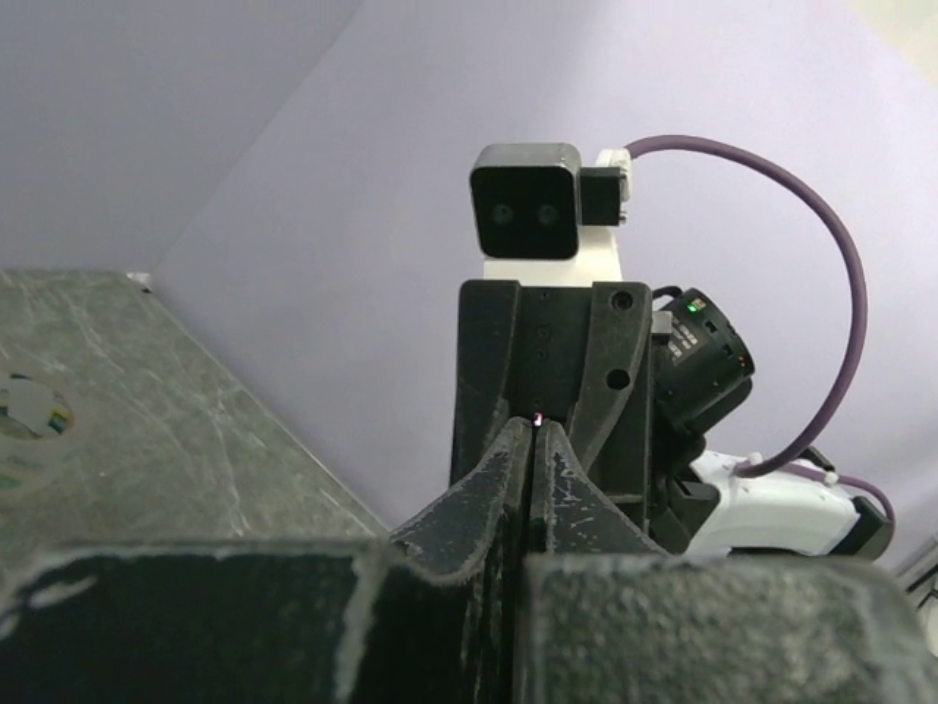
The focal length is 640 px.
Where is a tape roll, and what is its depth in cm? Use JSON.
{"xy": [10, 409], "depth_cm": 50.2}
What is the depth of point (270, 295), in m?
0.876
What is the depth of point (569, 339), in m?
0.234
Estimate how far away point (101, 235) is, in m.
0.759
